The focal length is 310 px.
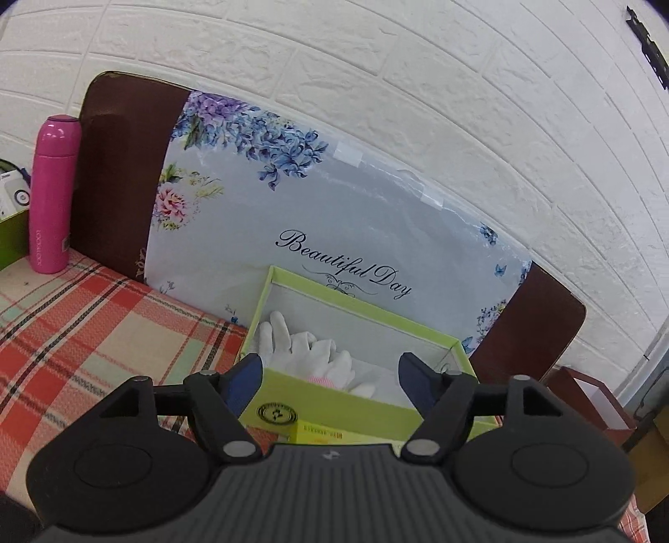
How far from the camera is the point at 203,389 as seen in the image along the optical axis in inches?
3.43

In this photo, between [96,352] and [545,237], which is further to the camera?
[545,237]

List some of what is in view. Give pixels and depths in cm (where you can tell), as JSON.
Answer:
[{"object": "lime-green open box", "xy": [335, 407], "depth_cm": 24.9}, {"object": "yellow packet", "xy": [330, 435], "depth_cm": 25.5}, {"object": "pink bottle", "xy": [52, 192]}, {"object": "pink cuff", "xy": [322, 381]}]

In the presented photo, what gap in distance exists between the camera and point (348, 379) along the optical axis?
36.5 cm

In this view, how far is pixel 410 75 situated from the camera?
286 mm

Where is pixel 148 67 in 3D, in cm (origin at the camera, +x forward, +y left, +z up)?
(26.3, 22.2, 26.3)

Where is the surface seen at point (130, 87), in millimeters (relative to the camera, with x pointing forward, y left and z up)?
(260, 240, 235)

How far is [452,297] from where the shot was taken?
39.0 centimetres

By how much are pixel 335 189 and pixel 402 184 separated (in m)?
0.074

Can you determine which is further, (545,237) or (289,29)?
(545,237)

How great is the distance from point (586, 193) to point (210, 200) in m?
0.532

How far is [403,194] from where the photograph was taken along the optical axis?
329 mm

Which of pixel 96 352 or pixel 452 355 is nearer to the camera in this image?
pixel 96 352

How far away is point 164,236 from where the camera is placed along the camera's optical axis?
338 mm

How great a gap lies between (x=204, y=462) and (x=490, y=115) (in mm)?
414

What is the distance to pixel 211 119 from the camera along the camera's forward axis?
28.4 cm

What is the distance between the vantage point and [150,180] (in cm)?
30.8

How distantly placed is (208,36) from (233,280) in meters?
0.306
